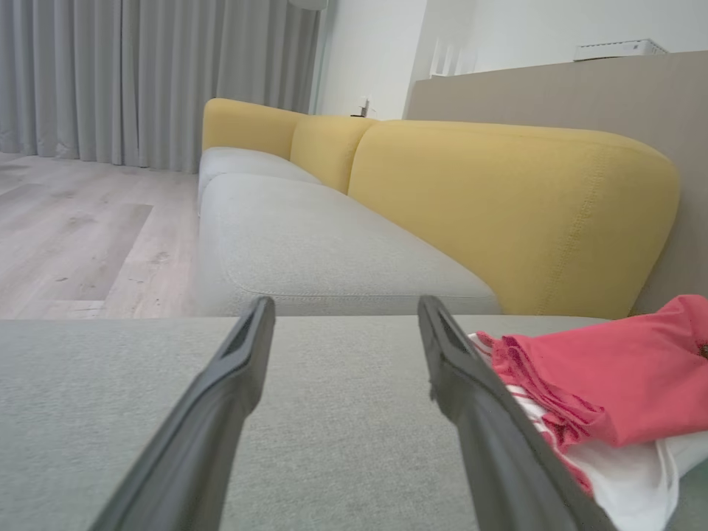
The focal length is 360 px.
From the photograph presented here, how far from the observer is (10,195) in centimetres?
174.6

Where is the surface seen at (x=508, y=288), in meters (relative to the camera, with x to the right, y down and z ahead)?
(0.325, 0.049, 0.764)

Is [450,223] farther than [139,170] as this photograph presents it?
No

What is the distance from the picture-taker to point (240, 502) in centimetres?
17.8

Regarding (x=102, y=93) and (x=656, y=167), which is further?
(x=102, y=93)

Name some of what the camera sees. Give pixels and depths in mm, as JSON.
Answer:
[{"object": "garment", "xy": [618, 383], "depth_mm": 270}, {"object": "pale grey seat cushion", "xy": [316, 250], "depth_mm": 663}]

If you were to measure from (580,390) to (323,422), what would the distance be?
19.5cm

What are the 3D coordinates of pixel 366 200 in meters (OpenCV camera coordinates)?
(0.047, -0.256, 1.445)

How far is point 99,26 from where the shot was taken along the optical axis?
2668 millimetres

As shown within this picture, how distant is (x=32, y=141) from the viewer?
8.985 ft

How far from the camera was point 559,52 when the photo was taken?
1.33 meters

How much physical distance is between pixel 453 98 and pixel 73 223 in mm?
1718

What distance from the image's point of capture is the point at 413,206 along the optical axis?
1133mm

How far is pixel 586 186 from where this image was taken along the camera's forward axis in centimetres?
65.7

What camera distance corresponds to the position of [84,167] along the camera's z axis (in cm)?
266.2

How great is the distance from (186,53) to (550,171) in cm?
325.3

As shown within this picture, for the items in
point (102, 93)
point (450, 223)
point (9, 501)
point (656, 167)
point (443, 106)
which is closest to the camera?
point (9, 501)

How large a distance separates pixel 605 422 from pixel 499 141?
764 mm
